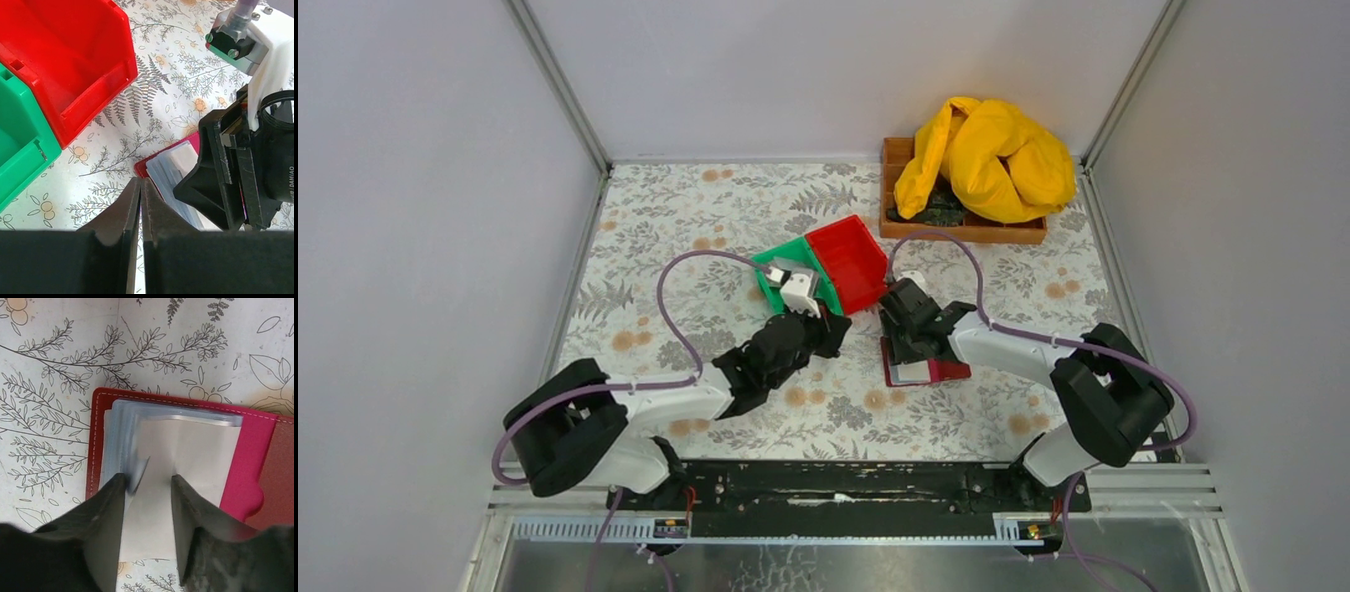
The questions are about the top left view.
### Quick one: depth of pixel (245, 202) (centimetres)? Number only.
19.7

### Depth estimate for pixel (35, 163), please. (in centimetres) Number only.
20.2

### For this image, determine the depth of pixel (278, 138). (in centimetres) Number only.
17.4

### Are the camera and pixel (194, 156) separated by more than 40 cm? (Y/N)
N.

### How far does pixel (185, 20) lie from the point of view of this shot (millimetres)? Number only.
417

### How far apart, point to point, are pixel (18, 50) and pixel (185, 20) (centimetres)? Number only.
26.4

